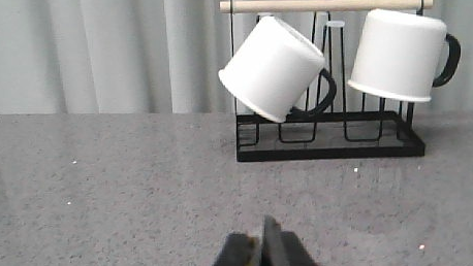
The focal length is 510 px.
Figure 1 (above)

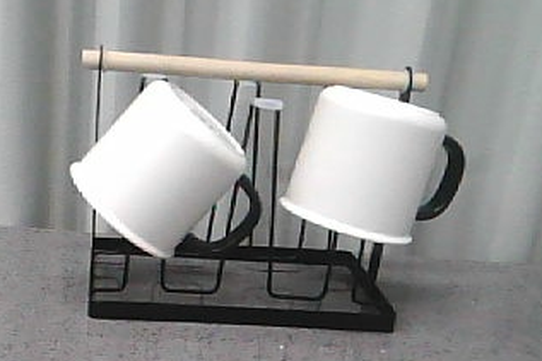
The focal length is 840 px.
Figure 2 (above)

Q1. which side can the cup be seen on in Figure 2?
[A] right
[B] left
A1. [A]

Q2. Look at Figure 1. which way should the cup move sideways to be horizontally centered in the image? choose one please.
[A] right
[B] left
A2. [B]

